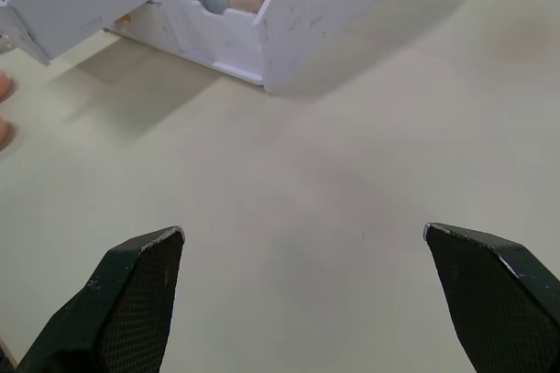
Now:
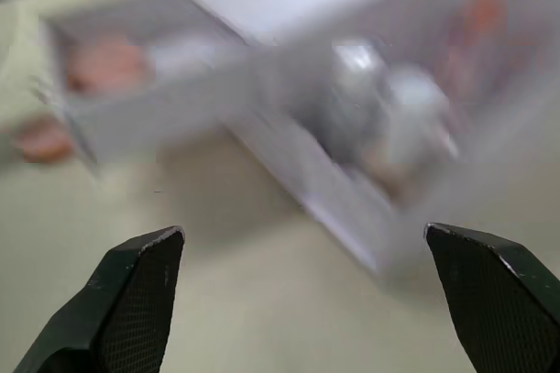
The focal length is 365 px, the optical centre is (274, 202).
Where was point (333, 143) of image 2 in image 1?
[212, 6]
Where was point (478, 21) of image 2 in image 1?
out of view
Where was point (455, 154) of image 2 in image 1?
out of view
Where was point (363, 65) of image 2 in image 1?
out of view
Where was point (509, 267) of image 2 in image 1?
on the gripper
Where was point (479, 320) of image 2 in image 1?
on the gripper
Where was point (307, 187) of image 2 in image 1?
[206, 51]
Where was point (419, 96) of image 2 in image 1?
out of view
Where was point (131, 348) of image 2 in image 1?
on the gripper
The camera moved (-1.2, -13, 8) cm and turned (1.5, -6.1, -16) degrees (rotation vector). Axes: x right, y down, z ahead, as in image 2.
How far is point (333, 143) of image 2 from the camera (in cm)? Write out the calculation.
In image 1: (212, 6)
Lens distortion: small
With the camera's turn undone = (212, 6) rotated by (-1.5, 6.1, 16) degrees = (305, 15)
Shift in y = 15 - 143 = -128 px
Pixels from centre = 15 - 202 = -187 px
Depth = (focal length * move down - pixels from centre * move ahead) / shift = (365 * (-13) - (-187) * 8) / (-128) = (-4745 - (-1496)) / (-128) = -3249 / (-128) = 25.4 cm
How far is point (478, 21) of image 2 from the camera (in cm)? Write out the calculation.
In image 1: out of view, so can't triangulate
Depth by eye ≈ 23.9 cm
